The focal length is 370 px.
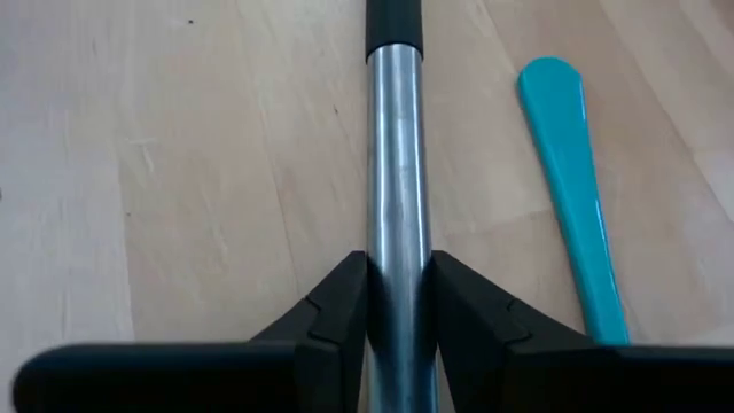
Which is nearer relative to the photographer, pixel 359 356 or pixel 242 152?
pixel 359 356

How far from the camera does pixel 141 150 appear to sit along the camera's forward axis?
0.107 metres

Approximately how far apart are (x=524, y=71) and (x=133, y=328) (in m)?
0.134

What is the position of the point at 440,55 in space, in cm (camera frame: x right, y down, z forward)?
(2.5, -4.8, 12.0)

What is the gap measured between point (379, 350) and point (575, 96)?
97mm

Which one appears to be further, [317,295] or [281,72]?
[281,72]

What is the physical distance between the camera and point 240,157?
0.108 meters

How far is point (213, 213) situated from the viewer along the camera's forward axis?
0.103m

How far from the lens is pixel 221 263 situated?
0.099 meters

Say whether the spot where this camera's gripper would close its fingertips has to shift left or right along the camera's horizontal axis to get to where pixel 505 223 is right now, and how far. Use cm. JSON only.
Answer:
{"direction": "right", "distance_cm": 3.0}

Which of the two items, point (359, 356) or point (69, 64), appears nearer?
point (359, 356)

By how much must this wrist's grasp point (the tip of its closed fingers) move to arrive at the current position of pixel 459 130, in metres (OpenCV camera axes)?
(0.018, -0.041, 0.004)

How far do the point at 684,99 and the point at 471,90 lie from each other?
0.070 m

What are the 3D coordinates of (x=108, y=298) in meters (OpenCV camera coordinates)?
(-0.066, 0.024, 0.095)

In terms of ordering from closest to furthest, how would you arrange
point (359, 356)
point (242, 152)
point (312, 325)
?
point (312, 325)
point (359, 356)
point (242, 152)

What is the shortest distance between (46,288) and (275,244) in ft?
0.196

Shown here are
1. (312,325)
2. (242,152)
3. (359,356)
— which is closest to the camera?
(312,325)

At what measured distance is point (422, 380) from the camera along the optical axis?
0.086 m

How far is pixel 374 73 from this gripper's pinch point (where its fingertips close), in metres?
0.057

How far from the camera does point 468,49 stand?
0.121 metres

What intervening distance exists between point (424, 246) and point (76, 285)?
3.58 inches

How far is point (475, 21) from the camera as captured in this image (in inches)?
4.91

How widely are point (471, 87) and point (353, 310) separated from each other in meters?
0.082

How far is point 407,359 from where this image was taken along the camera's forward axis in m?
0.086

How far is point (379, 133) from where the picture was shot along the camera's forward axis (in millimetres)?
103

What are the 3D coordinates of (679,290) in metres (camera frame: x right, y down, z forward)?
(0.088, 0.024, 0.103)
